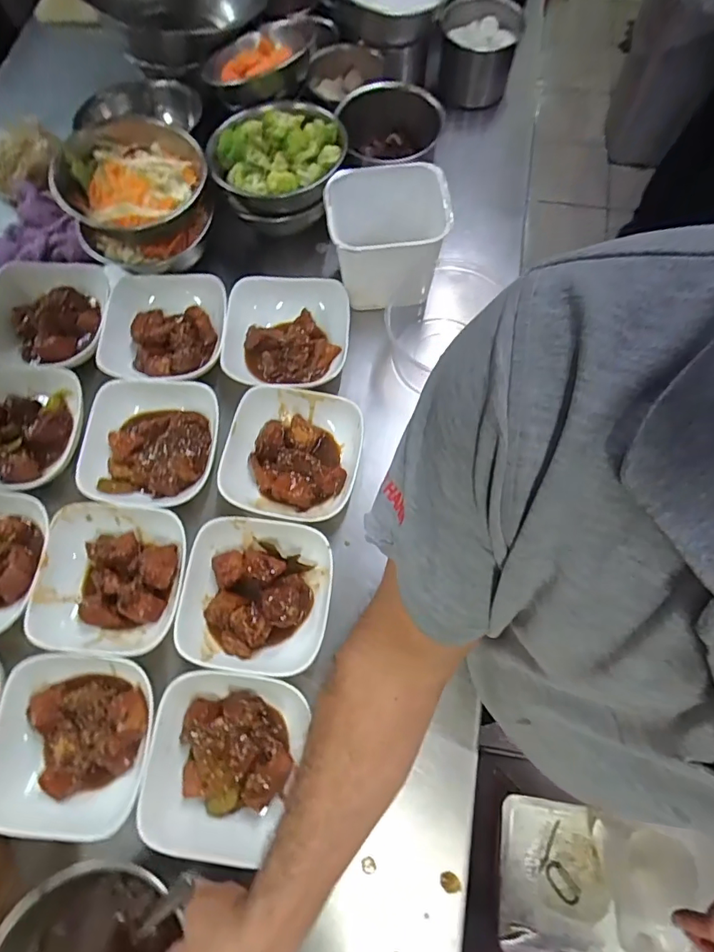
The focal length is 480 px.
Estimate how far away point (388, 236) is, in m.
0.53
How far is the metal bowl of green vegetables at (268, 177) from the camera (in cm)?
61.5
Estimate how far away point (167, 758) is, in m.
0.43
